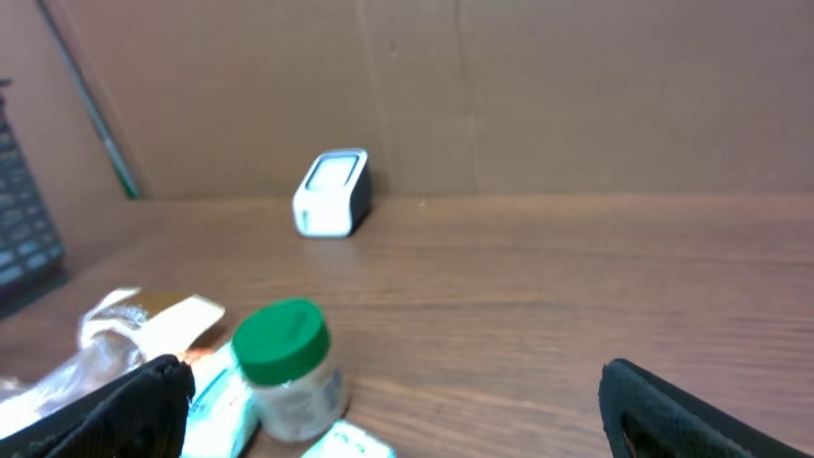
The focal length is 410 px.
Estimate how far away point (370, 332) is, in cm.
39.3
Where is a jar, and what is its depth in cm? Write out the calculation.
Position in the image: (281, 341)
Endpoints: (249, 385), (334, 356)
Apparent size = sqrt((334 - 249)**2 + (385 - 356)**2) = 90 px
Physical size ~ 5.8 cm
Depth = focal length * physical size / apparent size = 410 * 5.8 / 90 = 26.4 cm
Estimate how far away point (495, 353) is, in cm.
34.2
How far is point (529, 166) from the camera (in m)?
0.595
